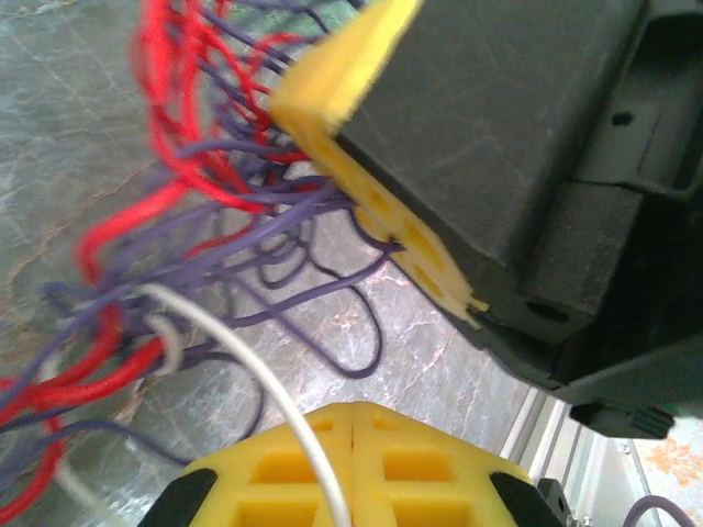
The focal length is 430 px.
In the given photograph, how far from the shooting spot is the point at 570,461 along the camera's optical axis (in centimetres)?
33.8

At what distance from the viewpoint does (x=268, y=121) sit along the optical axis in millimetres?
103

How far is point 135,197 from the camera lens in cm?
12.7

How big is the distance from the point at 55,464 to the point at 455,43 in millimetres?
123

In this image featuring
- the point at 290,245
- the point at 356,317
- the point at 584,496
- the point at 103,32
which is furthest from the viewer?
the point at 584,496

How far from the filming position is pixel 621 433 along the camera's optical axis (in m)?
0.09

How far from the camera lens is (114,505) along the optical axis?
0.11 metres

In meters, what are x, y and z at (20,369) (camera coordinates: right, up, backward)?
(-0.076, -0.024, -0.100)

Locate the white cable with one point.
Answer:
[276, 389]

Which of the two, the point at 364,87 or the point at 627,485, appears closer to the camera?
the point at 364,87

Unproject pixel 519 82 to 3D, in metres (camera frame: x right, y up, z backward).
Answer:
(0.025, 0.027, -0.063)

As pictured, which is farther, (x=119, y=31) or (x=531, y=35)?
(x=119, y=31)

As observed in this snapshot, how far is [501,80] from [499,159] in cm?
1.3

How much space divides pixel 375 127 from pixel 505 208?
23 mm

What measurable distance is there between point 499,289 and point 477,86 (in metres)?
0.03

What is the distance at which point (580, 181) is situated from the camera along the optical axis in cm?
6.2

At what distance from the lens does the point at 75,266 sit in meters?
0.11

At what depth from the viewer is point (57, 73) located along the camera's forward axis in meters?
0.12
